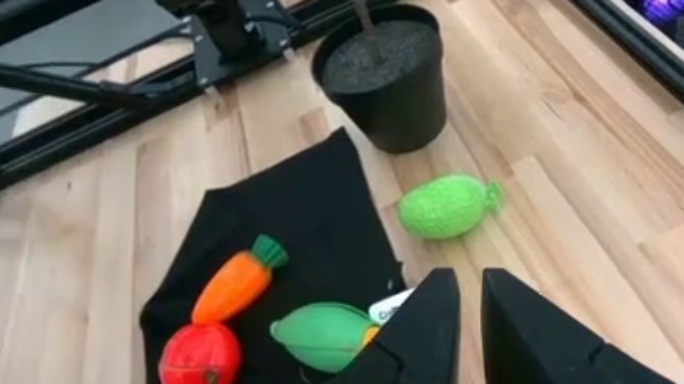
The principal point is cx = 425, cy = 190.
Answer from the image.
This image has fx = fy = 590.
**Question:** What is the 3D position of the carrot relative to the camera, given as x, y, z in cm with axes x right, y down, z forward?
**Answer:** (-14.6, 7.2, 47.5)

